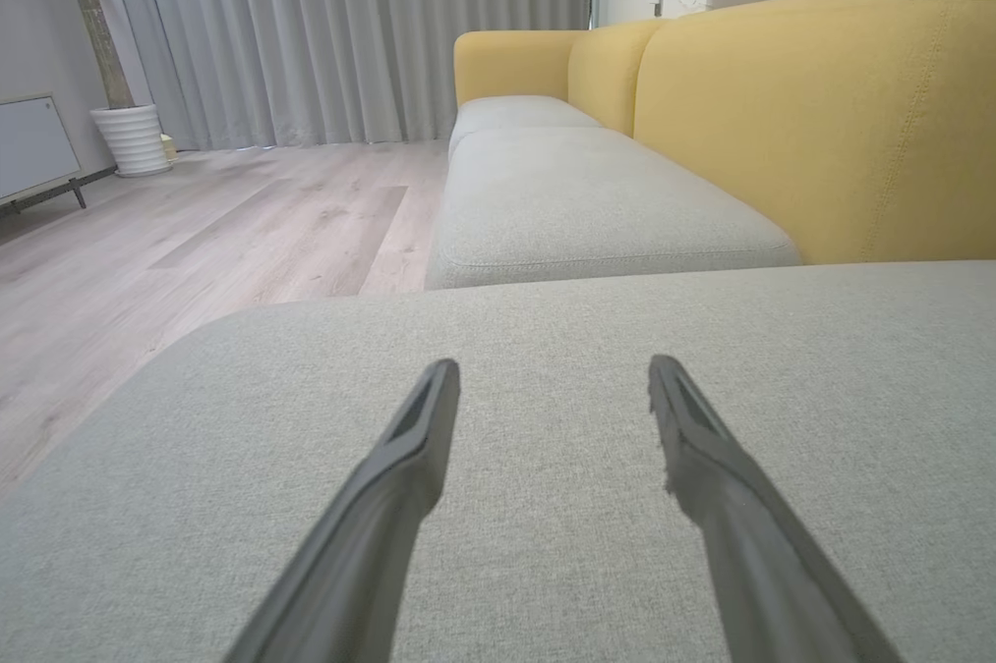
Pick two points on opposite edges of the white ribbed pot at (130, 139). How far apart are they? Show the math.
Real span: about 28.2 cm
Edge pixels: (108, 146), (160, 132)
Span in pixels = sqrt((160 - 108)^2 + (146 - 132)^2) = 54 px
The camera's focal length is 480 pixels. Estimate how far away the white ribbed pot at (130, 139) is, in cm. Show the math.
Depth = focal length * real span / span in pixels = 480 * 28.2 / 54 = 250.7 cm
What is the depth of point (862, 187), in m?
0.657
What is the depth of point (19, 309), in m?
1.273
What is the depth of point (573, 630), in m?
0.201
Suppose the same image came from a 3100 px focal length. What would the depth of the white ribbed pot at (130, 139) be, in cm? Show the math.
Depth = focal length * real span / span in pixels = 3100 * 28.2 / 54 = 1618.9 cm
